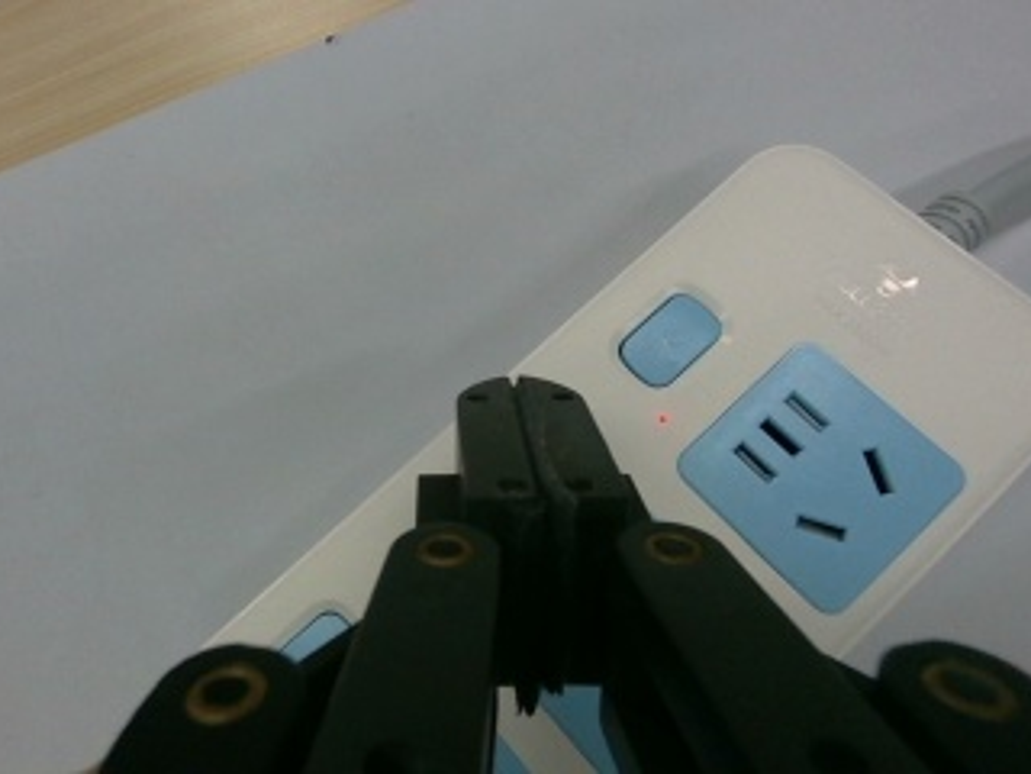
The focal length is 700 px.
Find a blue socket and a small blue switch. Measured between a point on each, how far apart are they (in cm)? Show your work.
Blue socket: at (823, 472), depth ≈ 11.5 cm
Small blue switch: at (668, 340), depth ≈ 12.6 cm
Gap in the image plane ≈ 3.2 cm
Depth gap = 12.6 - 11.5 = 1.1 cm
Total distance = sqrt(gap in the image plane^2 + depth gap^2) = sqrt(3.2^2 + 1.1^2) = 3.4 cm
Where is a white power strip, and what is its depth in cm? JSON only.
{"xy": [839, 256], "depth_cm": 12.7}
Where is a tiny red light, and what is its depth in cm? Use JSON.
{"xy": [662, 420], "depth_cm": 12.1}
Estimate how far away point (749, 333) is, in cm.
12.4
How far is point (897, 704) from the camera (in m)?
0.055
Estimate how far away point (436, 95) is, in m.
0.186
